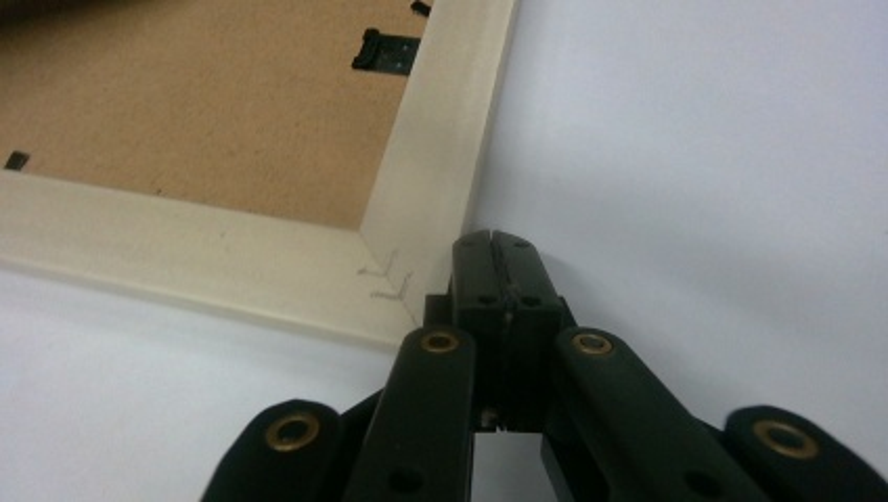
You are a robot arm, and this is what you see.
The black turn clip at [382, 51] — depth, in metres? 0.169 m
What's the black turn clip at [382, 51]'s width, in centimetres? 2.0 cm
